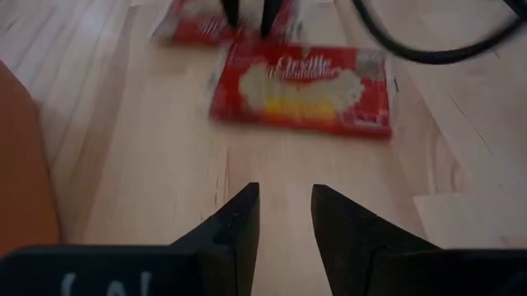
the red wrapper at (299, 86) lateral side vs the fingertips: right
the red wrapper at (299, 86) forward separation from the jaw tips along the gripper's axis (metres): 0.163
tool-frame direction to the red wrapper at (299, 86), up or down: up
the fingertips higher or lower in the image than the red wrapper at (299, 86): lower
